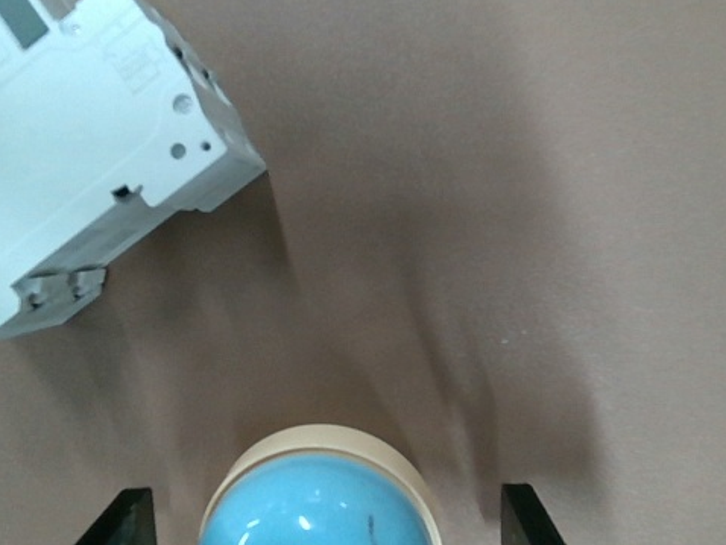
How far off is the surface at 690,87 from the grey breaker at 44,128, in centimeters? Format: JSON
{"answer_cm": 14.9}

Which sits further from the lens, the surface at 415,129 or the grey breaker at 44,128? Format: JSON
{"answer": "surface at 415,129"}

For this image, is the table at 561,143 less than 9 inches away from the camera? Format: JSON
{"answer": true}

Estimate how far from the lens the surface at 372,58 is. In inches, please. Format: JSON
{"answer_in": 5.9}

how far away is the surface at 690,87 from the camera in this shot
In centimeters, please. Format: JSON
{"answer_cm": 14.4}

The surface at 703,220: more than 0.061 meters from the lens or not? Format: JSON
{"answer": true}

